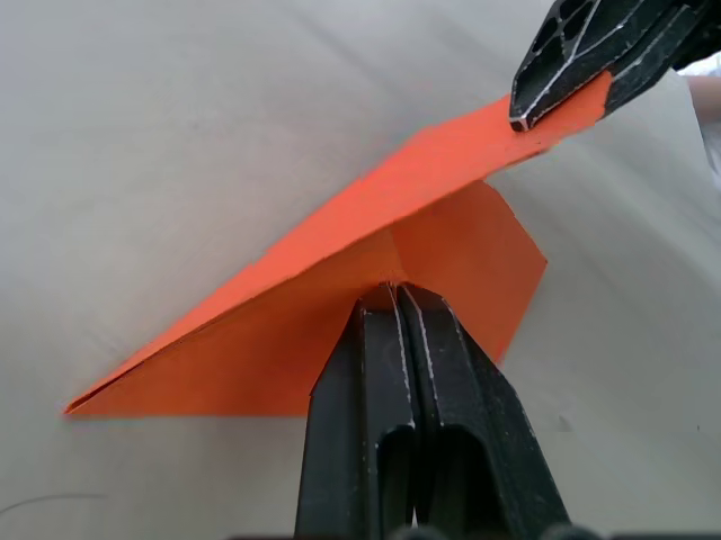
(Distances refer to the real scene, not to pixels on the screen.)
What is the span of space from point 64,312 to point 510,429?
0.101 m

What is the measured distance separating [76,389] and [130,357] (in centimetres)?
1.2

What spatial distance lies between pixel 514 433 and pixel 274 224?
0.361 feet

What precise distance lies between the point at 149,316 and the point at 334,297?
0.167ft

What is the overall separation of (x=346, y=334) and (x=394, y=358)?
1.1 cm

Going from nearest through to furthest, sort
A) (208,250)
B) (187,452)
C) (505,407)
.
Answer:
1. (505,407)
2. (187,452)
3. (208,250)

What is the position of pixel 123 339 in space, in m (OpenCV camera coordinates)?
(-0.056, 0.016, 0.104)

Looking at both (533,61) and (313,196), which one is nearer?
(533,61)

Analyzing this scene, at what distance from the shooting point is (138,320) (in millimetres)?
108

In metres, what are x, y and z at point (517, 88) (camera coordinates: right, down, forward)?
(0.040, -0.046, 0.111)

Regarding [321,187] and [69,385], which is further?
[321,187]

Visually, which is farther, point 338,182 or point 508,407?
point 338,182

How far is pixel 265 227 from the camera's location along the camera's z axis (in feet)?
0.485

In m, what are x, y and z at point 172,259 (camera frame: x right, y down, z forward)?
(-0.054, -0.003, 0.126)

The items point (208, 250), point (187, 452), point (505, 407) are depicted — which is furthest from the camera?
point (208, 250)

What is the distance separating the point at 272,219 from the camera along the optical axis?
0.151m

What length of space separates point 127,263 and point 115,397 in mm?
40

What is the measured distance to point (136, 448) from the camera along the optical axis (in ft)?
0.298

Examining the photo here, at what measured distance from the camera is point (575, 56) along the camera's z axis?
0.336 ft

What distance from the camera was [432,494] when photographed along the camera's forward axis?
0.063 meters

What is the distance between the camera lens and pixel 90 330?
0.338 feet

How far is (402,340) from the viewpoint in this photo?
7.0 centimetres

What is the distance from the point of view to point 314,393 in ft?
0.215
